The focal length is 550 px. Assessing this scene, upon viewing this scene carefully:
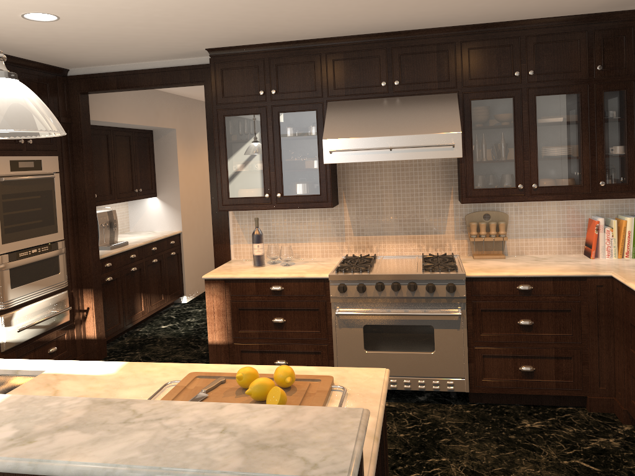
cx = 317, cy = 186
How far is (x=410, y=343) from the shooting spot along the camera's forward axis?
3.73 m

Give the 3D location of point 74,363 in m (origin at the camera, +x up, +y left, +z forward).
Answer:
(-0.74, 1.01, 2.27)

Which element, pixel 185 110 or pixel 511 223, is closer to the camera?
pixel 511 223

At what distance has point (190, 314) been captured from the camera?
6281 millimetres

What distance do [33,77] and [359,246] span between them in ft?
9.56

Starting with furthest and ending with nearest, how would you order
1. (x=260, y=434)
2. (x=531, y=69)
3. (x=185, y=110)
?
(x=185, y=110)
(x=531, y=69)
(x=260, y=434)

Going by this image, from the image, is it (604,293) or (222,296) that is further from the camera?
(222,296)

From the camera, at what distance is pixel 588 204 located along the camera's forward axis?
4029 mm

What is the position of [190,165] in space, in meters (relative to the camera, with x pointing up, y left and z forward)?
(0.27, 1.65, 7.10)

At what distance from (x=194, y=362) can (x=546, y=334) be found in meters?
2.87

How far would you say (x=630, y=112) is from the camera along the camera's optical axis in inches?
144

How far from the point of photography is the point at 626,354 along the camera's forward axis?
10.8 ft

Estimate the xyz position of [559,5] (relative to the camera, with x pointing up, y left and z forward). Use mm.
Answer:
(1129, -1505, 3412)

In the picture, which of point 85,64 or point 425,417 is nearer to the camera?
point 425,417

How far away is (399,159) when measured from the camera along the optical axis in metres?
3.68

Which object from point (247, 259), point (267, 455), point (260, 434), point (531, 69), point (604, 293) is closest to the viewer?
point (267, 455)

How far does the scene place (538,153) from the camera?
3798 mm

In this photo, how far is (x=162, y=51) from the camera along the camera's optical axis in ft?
13.8

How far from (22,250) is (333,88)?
2.63 metres

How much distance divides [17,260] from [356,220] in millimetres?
2560

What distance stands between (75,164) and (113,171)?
1.09 m

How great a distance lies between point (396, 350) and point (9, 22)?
3.18m

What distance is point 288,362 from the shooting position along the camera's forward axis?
12.8 ft
